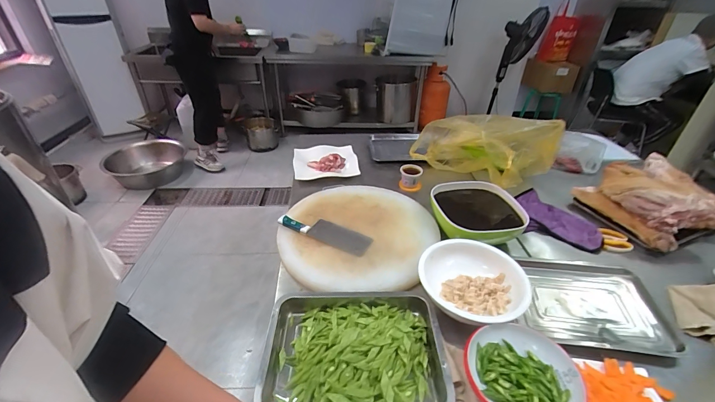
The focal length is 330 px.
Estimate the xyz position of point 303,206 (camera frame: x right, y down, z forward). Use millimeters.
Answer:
(-178, 19, 1094)

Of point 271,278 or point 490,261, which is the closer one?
point 490,261

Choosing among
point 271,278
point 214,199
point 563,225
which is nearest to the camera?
point 563,225

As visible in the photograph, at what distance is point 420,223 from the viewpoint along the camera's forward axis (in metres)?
0.996

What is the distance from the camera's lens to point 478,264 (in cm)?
82.9

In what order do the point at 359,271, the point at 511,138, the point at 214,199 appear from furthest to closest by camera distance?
the point at 214,199, the point at 511,138, the point at 359,271

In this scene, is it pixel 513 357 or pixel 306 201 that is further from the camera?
pixel 306 201

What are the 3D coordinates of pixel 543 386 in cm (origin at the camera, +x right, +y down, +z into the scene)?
(33.6, 33.5, 60.4)

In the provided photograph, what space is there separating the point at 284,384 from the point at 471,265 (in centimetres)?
50.4

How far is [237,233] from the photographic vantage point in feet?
7.380

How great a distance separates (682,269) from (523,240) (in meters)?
0.419

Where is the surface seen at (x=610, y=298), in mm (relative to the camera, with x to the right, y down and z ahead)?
(613, 236, 810)

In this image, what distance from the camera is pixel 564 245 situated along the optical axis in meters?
0.985

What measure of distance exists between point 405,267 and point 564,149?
2.794 ft

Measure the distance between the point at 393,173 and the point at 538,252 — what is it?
1.875 feet

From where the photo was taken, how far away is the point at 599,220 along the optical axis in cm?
105.8

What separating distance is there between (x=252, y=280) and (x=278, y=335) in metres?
1.349

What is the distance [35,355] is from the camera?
20.7 centimetres

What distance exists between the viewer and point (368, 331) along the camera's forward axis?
0.683m

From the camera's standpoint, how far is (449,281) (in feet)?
2.701

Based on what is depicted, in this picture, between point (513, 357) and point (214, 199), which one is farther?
point (214, 199)

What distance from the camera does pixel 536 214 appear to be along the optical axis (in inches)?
40.48

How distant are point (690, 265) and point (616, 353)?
50.7cm
